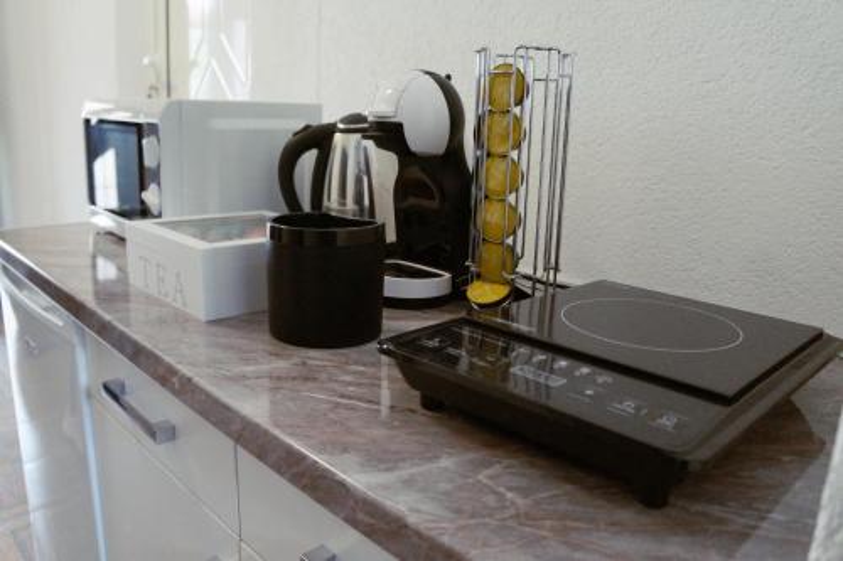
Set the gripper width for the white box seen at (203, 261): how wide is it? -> 0.170 metres.
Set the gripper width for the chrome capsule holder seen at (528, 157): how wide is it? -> 0.124 metres.
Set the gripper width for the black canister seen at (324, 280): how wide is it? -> 0.125 metres.
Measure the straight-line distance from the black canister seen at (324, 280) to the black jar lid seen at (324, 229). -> 0.056 metres.
